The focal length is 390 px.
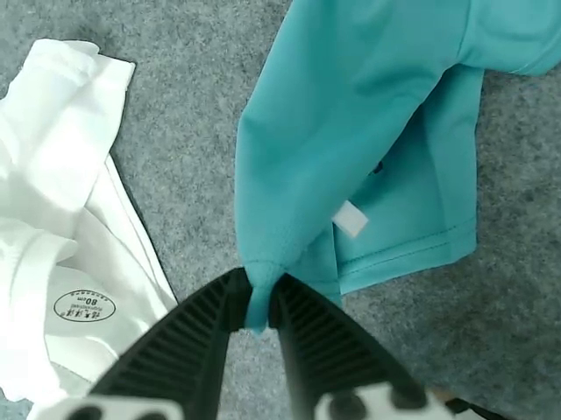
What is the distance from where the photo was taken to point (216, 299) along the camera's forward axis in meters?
0.112

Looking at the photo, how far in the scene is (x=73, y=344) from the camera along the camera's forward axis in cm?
20.6

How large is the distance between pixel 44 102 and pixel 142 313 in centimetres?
13.2

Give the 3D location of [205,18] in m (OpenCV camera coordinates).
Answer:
(-0.044, -0.114, 0.236)

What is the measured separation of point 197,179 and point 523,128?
0.185m

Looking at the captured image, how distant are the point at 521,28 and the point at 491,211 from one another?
0.091 m

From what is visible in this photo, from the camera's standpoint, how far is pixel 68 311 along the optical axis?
22.0cm

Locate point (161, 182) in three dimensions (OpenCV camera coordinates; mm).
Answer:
(-73, -18, 248)

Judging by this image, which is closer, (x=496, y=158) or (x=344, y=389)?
(x=344, y=389)

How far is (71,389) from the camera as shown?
19.5cm

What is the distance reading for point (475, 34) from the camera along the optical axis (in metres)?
0.178

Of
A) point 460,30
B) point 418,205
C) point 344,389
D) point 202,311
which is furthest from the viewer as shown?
point 418,205

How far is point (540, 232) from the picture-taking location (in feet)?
0.697

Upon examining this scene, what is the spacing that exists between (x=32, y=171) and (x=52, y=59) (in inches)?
2.75

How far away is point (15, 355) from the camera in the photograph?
0.202 meters

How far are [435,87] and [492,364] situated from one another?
154 mm

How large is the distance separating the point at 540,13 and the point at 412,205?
102mm

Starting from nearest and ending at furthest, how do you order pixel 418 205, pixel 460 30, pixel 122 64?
pixel 460 30, pixel 418 205, pixel 122 64

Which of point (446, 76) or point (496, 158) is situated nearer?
point (446, 76)

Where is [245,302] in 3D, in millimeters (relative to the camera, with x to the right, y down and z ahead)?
(-10, 28, 121)

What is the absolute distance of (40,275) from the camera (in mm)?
202

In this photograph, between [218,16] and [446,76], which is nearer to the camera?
[446,76]

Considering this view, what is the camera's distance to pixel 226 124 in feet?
0.781
